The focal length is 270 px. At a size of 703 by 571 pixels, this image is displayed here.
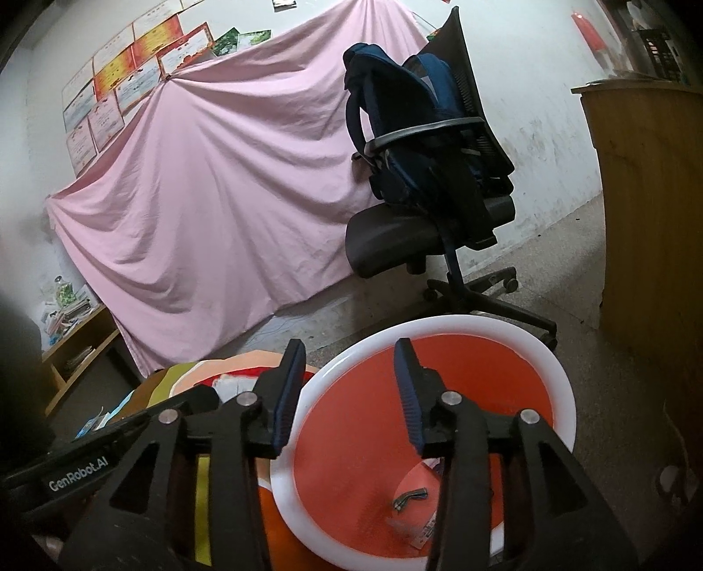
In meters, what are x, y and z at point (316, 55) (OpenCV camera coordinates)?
(-0.123, -0.909, 0.805)

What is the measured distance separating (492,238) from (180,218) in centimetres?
107.5

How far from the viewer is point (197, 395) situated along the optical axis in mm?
126

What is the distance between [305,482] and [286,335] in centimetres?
102.9

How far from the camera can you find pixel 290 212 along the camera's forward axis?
1008mm

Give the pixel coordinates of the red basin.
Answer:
(567,395)

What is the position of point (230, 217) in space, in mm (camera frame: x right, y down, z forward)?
(-458, -247, 979)

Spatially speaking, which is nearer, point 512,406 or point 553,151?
point 512,406

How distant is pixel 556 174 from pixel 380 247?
141.5 centimetres

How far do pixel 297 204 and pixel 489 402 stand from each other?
36.67 inches

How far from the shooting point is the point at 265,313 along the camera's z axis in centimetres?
113.8

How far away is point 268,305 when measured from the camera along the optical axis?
113.2cm

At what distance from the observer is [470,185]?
0.450m

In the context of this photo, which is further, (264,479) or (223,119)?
(223,119)

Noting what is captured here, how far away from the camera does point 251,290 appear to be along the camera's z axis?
109.3cm

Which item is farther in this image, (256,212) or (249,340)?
(249,340)

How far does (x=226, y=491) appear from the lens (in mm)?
44

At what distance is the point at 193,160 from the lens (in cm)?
87.5
